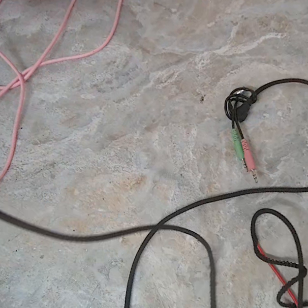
(1) Find the distance between the point at x=220, y=87 and the point at x=71, y=4. (in cm) Format: JSON
Solution: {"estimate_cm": 23.2}
(2) Find the distance between the point at x=226, y=251 and the point at x=114, y=27. (in cm) Format: JSON
Solution: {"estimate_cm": 29.8}
(3) Find the distance between the point at x=301, y=224 and the point at x=0, y=24. (in cm) Format: JSON
Solution: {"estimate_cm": 45.2}
(4) Estimate how far from the lens the point at x=301, y=224 is. (in cm) Format: JSON
Solution: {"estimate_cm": 32.3}
(5) Can you tell me whether the point at x=71, y=4 or the point at x=264, y=185 is closer to the camera? Format: JSON
Solution: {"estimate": "point at x=264, y=185"}
(6) the depth at the point at x=114, y=27? (in cm) Format: JSON
Solution: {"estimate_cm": 45.0}
(7) Who is nearer to the camera, the point at x=220, y=87 or the point at x=0, y=24? Format: JSON
Solution: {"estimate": "point at x=220, y=87"}
(8) Work out how far the point at x=226, y=251 is from the camera's viewpoint. (in cm) Format: JSON
Solution: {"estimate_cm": 33.5}
